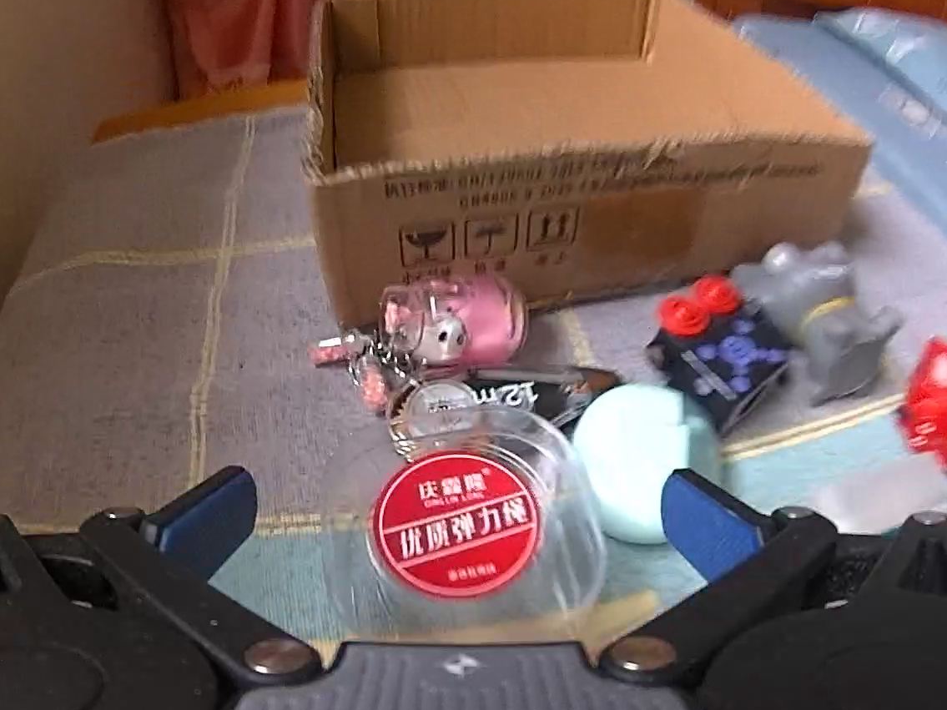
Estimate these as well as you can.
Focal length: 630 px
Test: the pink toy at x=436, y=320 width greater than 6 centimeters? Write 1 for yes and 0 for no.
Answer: 0
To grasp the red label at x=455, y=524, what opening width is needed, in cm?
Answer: 4.4 centimeters
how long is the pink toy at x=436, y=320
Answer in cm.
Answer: 5.5 centimeters
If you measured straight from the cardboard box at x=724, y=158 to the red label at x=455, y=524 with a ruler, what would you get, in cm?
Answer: 17.5 centimeters
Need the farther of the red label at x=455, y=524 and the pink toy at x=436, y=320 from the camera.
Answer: the pink toy
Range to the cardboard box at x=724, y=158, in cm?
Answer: 22.9 centimeters
